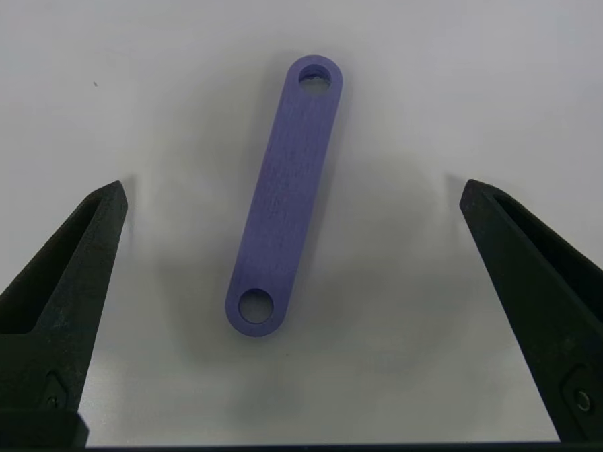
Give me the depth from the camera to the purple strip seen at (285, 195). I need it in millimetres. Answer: 129 millimetres
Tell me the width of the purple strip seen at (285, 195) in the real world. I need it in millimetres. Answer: 18 millimetres
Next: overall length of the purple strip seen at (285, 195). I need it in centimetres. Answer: 8.8 centimetres
